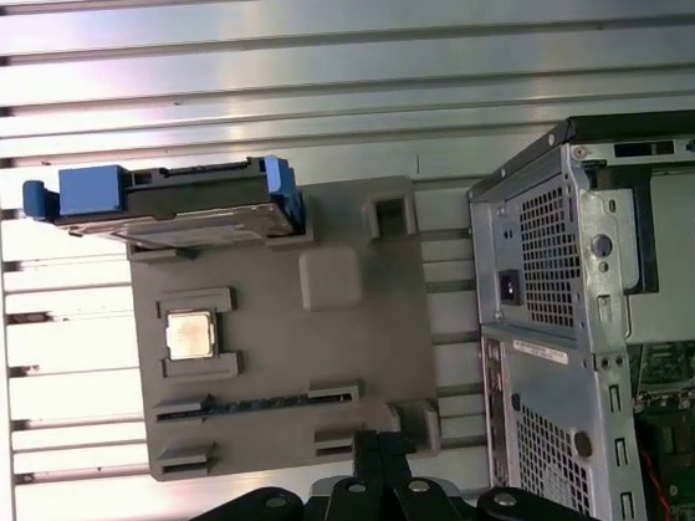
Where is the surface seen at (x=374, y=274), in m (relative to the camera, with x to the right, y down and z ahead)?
(0.020, 0.010, 0.371)

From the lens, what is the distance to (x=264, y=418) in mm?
362

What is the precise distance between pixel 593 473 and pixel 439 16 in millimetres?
337

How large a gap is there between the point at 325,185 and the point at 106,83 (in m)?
0.189

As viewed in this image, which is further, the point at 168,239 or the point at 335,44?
the point at 335,44

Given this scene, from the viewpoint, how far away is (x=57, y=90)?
38.1cm

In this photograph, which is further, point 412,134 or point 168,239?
point 412,134

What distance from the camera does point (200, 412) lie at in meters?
0.344

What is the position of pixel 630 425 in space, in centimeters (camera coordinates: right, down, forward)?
(12.0, 7.0, 20.5)

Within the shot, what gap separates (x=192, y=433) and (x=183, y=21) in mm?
315

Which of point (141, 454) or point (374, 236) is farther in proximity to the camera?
point (141, 454)

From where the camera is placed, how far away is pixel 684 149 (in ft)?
0.706

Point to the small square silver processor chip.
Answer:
(188,335)

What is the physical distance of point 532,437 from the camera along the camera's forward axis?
0.914 ft

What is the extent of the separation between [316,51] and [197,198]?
0.216 metres

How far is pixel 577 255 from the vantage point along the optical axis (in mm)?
215

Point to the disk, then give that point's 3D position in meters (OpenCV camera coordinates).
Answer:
[164, 203], at (-0.082, -0.026, 0.222)

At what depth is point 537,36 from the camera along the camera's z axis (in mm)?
390

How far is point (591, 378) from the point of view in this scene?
20.7cm
